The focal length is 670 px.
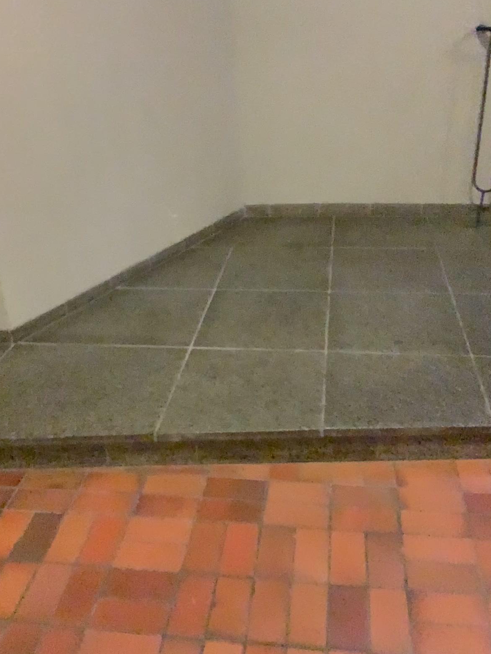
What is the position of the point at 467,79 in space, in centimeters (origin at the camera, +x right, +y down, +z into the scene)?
(122, -136, 372)

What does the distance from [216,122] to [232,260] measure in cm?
83

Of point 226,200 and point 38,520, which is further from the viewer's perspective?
point 226,200

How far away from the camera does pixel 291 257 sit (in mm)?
3519

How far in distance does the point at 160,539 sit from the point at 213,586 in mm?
246

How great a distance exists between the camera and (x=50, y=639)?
167 cm

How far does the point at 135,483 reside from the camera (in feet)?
7.20

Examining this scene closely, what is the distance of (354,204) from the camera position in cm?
413

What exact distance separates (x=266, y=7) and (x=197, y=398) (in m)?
2.40

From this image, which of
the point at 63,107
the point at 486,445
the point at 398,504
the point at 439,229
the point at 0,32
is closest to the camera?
the point at 398,504

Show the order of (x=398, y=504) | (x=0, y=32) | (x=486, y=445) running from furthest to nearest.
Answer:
(x=0, y=32) → (x=486, y=445) → (x=398, y=504)

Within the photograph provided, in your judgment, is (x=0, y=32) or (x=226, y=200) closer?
(x=0, y=32)

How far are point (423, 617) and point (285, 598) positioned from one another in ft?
1.16

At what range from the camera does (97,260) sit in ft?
10.3

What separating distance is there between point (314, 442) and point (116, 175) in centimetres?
164

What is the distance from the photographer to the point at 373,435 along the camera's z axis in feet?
7.23

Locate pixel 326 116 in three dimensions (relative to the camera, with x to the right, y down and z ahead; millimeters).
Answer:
(467, -1214, 3912)

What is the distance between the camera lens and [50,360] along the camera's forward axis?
2638 mm

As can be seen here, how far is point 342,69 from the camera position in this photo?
12.4 ft

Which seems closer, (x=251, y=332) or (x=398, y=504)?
(x=398, y=504)

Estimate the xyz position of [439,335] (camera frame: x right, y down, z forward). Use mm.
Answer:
(772, 35, 2679)

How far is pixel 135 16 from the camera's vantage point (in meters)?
3.05

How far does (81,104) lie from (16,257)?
714 millimetres
